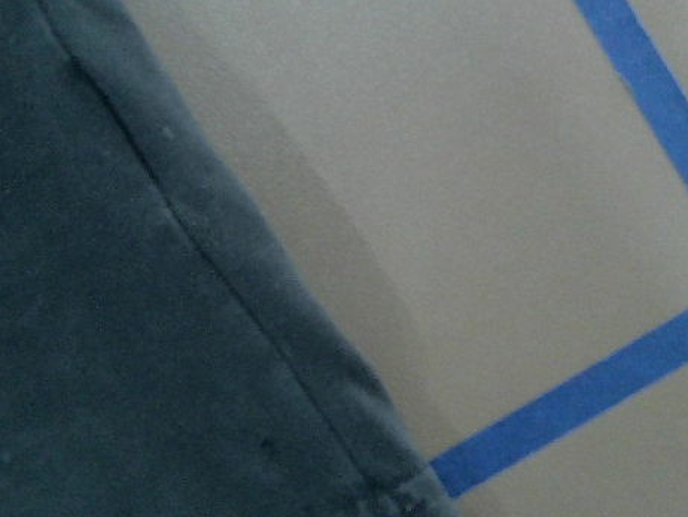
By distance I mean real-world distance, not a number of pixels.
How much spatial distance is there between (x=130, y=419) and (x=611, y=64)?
0.431 ft

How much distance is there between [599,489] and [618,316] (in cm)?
3.8

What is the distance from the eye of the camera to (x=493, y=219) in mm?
152

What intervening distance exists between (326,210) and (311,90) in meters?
0.03

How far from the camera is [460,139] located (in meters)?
0.15

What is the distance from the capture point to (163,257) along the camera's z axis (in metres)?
0.15

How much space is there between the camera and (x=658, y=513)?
0.15 m

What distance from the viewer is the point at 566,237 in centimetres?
15.0

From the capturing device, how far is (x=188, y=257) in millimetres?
149

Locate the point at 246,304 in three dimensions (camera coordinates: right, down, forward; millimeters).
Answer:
(-21, 10, 149)

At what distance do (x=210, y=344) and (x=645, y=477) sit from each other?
0.324 feet

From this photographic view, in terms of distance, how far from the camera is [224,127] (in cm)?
15.8

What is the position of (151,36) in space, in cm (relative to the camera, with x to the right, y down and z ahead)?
(-4.4, -5.1, 15.9)

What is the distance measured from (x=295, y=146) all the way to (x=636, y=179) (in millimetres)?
76

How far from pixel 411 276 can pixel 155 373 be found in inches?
2.34

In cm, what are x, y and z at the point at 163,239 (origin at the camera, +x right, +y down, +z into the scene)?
(-3.9, -0.4, 15.0)

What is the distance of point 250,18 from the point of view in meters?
0.16

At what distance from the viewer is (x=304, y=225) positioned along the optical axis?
15.6 cm
